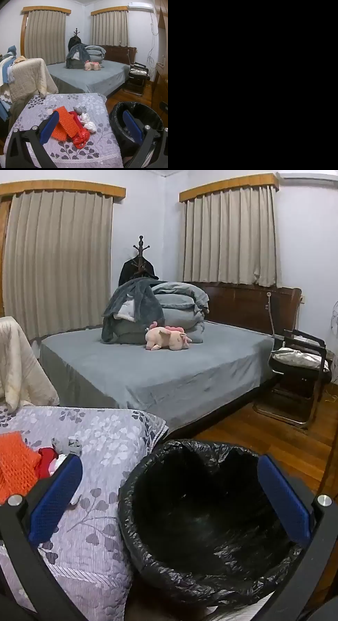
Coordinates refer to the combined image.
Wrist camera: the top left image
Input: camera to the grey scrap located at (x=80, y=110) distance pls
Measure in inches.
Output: 15.6in
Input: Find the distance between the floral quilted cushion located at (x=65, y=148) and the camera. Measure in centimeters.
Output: 23.2cm
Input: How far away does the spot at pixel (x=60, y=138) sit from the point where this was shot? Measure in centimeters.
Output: 25.2cm
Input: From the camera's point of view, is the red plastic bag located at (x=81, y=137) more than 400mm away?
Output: no
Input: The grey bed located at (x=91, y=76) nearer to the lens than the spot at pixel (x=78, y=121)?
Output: no
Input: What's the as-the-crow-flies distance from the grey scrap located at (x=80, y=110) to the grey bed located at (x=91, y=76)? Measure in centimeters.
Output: 75.5cm
